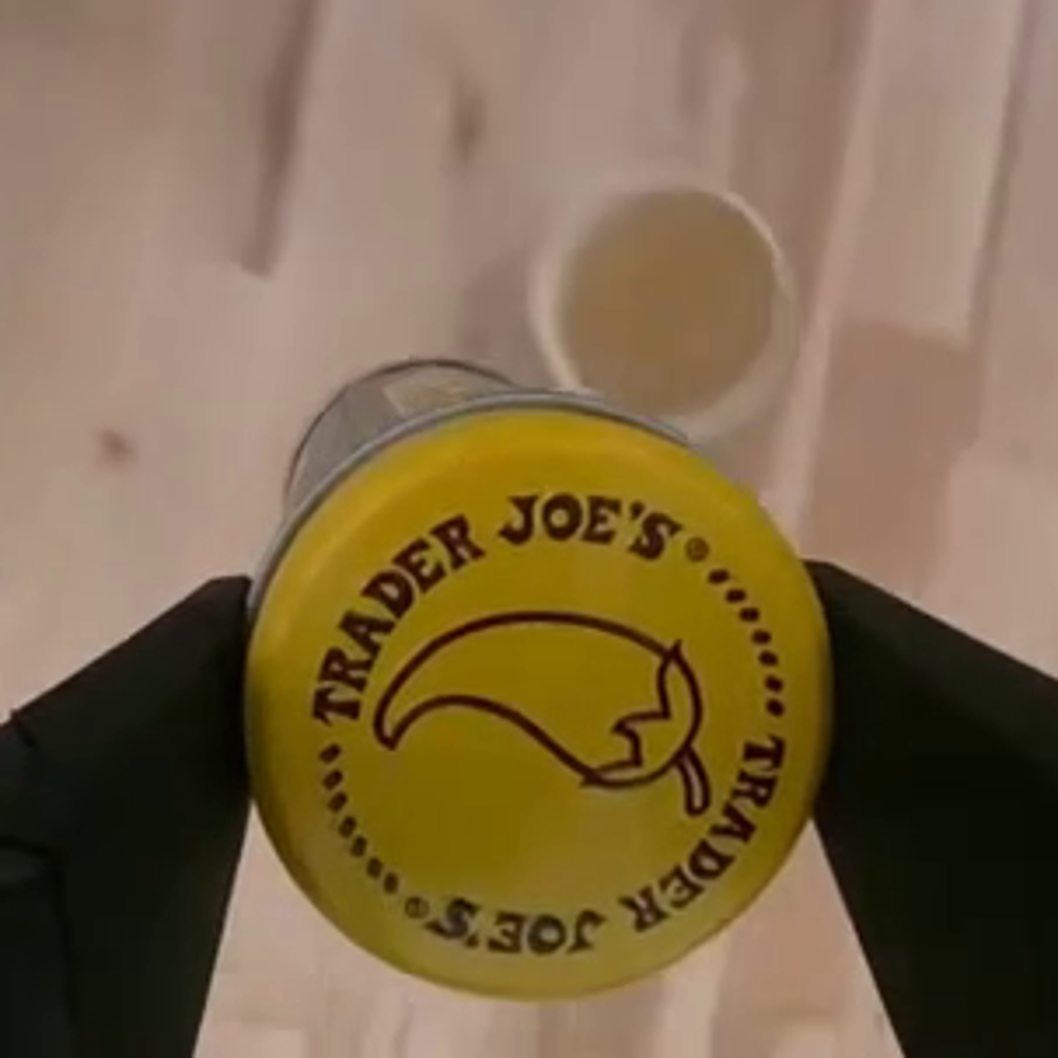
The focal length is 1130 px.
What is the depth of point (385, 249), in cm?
34.9
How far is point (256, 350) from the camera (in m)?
0.346
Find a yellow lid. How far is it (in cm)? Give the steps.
Pixel: (535, 668)
Opposite edges: (249, 701), (829, 701)
Size in the image = 829 - 249 = 580 px
True size ≈ 4.5 cm
Depth = focal length × true size / size in the image = 1130 × 4.5 / 580 = 8.8 cm
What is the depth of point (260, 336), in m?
0.346
